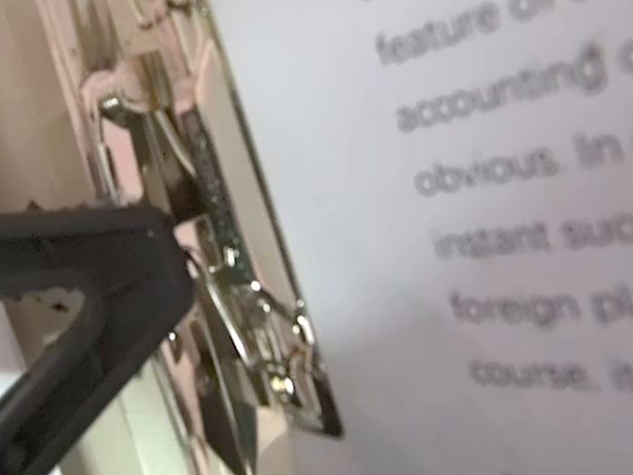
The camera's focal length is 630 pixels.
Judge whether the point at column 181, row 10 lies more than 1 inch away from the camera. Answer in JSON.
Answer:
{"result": true}
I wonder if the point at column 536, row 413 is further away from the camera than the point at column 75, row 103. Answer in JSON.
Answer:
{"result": false}
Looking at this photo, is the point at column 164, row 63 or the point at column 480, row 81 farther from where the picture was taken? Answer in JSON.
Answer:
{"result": "point at column 164, row 63"}
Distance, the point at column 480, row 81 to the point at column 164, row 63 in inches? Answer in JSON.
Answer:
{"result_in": 1.7}
